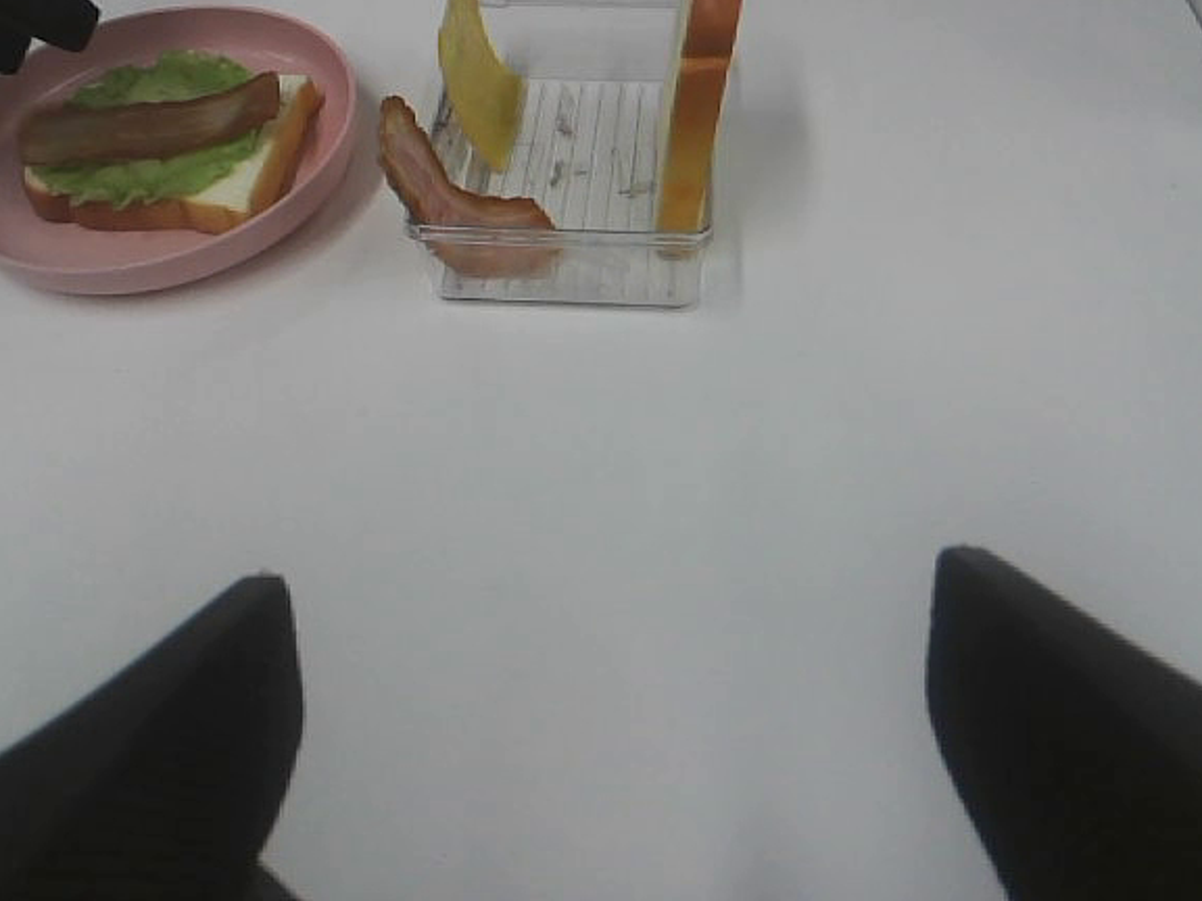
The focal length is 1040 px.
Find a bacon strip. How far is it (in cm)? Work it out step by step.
Position in the image: (61, 134)
Endpoints: (20, 145), (278, 104)
Size in pixels = √((278 − 20)² + (145 − 104)²) = 261 px
Actual size ≈ 12.4 cm
Distance = focal length × actual size ÷ size in pixels = 1040 × 12.4 ÷ 261 = 49.4 cm
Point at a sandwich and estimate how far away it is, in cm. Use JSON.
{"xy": [186, 140], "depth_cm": 51.5}
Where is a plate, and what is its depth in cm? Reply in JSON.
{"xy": [51, 255], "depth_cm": 49.9}
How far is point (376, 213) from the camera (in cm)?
52.2
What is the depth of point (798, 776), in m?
0.340
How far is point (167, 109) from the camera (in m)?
0.524
